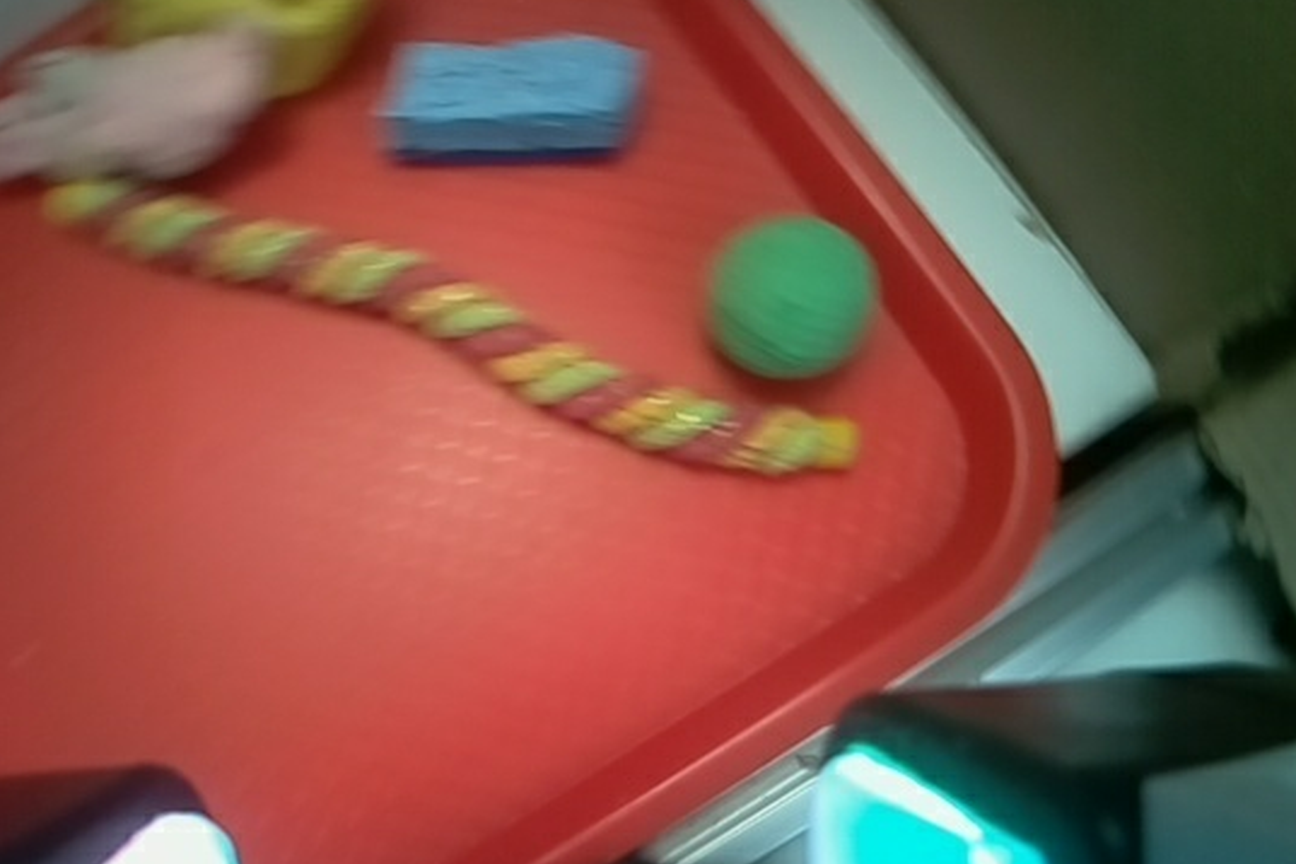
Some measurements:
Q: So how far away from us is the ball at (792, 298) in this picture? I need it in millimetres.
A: The camera is 189 millimetres from the ball at (792, 298).
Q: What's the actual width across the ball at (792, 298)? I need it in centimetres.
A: roughly 4.2 centimetres
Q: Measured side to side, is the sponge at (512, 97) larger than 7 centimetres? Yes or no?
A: No.
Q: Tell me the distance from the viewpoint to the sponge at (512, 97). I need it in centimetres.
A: The sponge at (512, 97) sits about 22.1 centimetres away.
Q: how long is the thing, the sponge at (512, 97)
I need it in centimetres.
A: Somewhere around 7.4 centimetres.
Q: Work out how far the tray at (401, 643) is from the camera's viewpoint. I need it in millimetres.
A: It's 219 millimetres away.
